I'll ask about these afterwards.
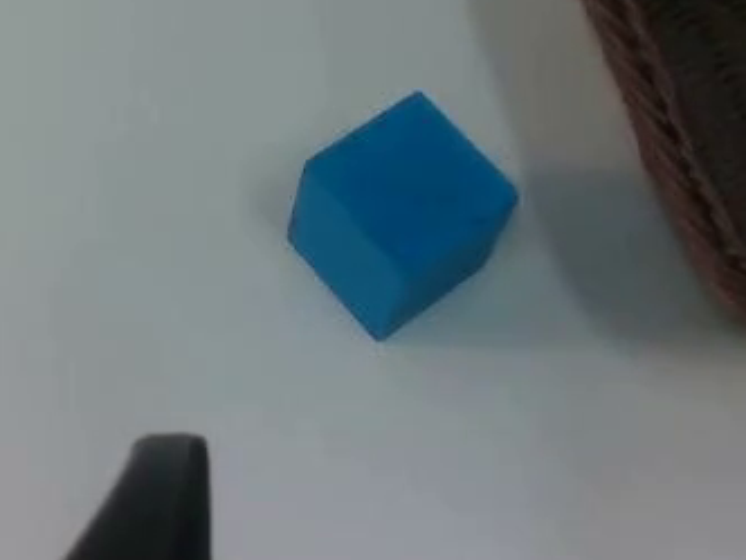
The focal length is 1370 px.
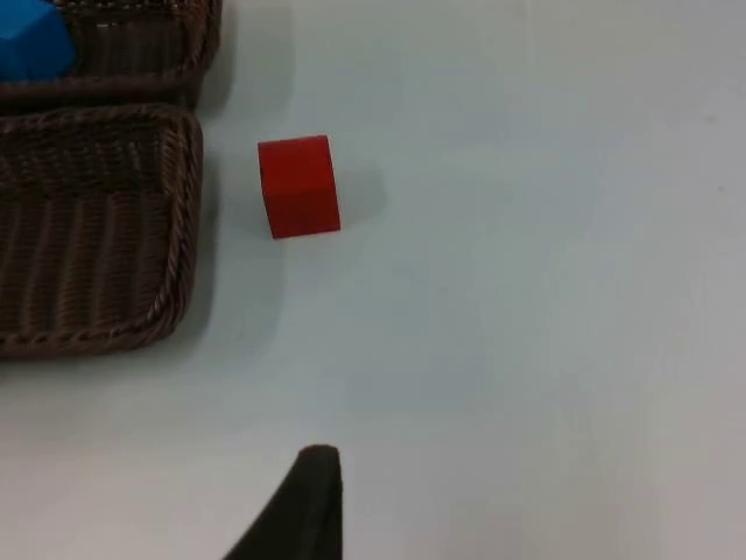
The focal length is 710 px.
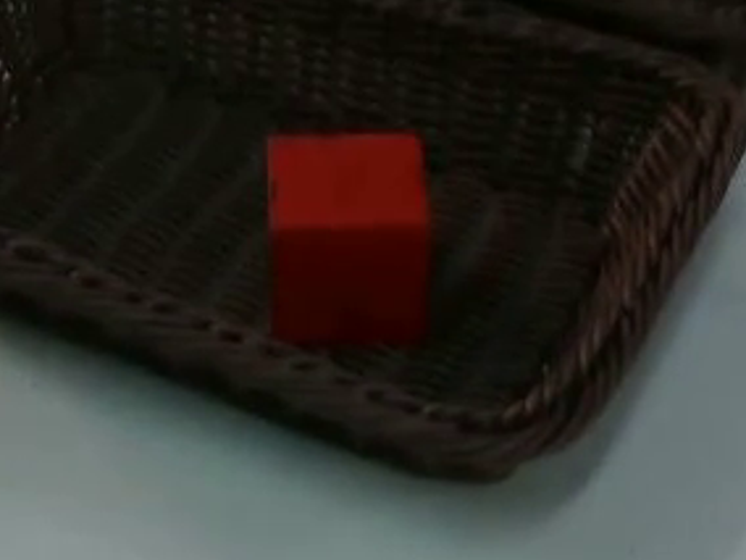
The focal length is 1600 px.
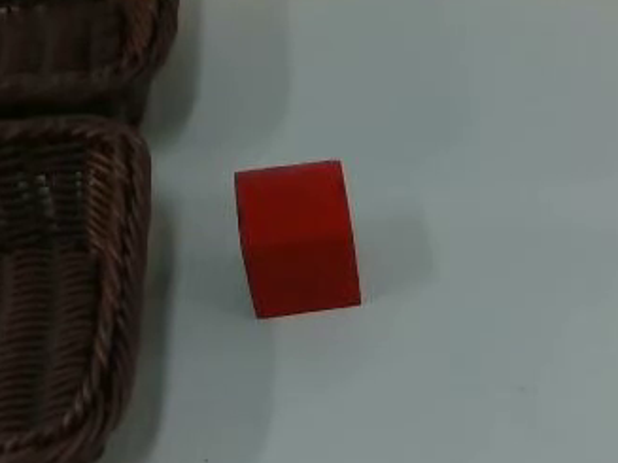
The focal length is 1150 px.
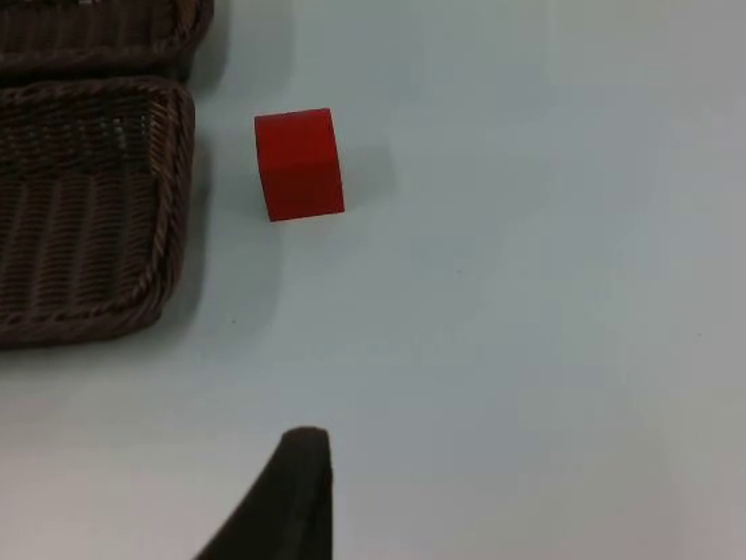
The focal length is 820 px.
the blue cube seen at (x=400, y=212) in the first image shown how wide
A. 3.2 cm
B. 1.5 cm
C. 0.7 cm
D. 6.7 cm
D. 6.7 cm

